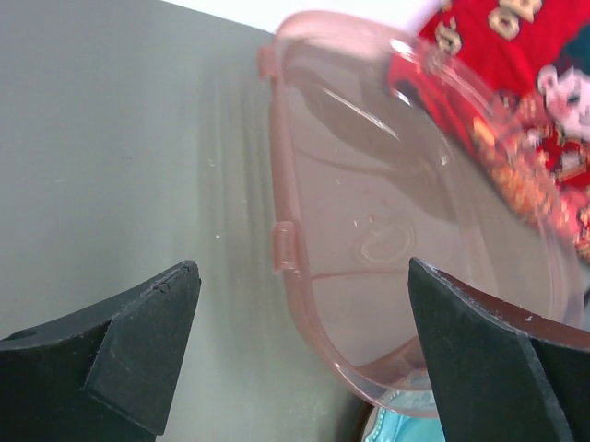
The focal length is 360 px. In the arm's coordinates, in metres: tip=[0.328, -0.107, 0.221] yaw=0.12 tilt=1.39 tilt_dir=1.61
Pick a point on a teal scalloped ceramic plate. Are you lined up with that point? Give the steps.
Teal scalloped ceramic plate: at (385, 425)
Going straight down, the gripper lands at: (210, 345)
Error right in the image: about 0.148 m
Error up in the image: about -0.061 m
Image right, in the arm's axes = (cos(yaw), sin(yaw)) = (cos(0.12), sin(0.12)) = (0.993, 0.120)
Image up, in the arm's axes = (-sin(yaw), cos(yaw)) = (-0.120, 0.993)
Move = error right * image right + error up * image up = 0.148 * (0.993, 0.120) + (-0.061) * (-0.120, 0.993) = (0.154, -0.043) m
Target = tip + move = (0.328, -0.107) + (0.154, -0.043) = (0.482, -0.150) m
Length of the move = sqrt(0.154^2 + (-0.043)^2) = 0.160 m
Lined up (within 0.02 m)? 0.160 >= 0.02, so no
